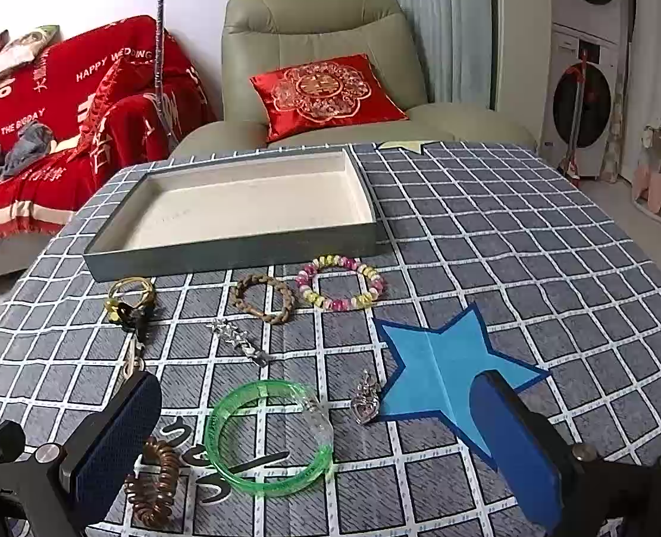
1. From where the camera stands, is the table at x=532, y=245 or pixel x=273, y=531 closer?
pixel x=273, y=531
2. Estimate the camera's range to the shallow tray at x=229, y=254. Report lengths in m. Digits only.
0.322
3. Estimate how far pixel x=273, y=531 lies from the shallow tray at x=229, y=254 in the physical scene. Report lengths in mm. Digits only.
234
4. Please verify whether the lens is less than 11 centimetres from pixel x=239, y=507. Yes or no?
no
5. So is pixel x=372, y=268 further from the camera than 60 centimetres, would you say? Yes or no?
no
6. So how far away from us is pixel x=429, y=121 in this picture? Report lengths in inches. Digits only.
38.5
